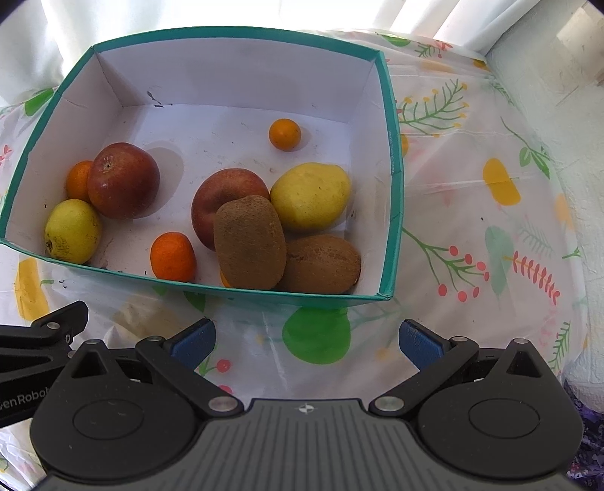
Distance of the spot at (284, 47) from the lens? A rough figure will do.
=> 19 cm from the camera.
Does the spot at (460, 314) fall at a range of less than 18 cm from the camera? True or false?
=> false
Is the spot at (448, 70) more in the foreground than the spot at (82, 148)? True or false?
=> false
Now find how far the spot at (524, 270) is from the spot at (296, 230). A rough figure will do.
=> The distance is about 30 cm.
I'd like the distance from the camera to the spot at (249, 369). A rough figure will do.
=> 22 cm, roughly.
